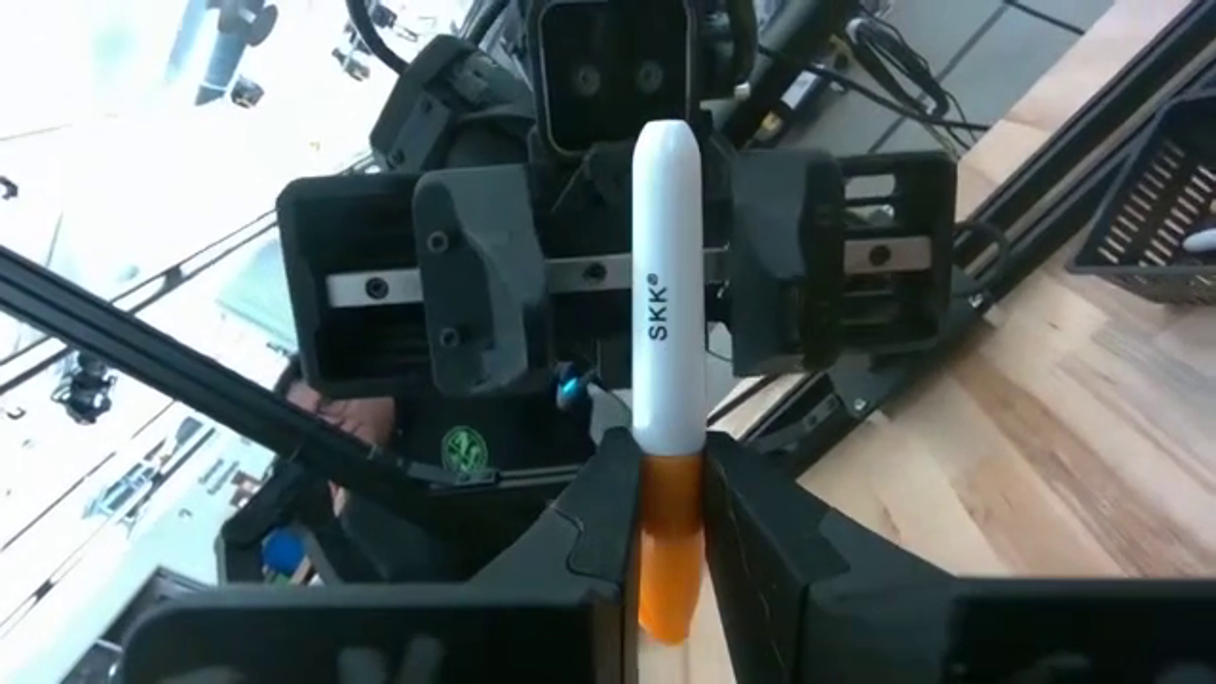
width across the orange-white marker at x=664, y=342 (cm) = 1.2
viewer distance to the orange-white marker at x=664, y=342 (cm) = 9.8
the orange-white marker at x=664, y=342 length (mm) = 83
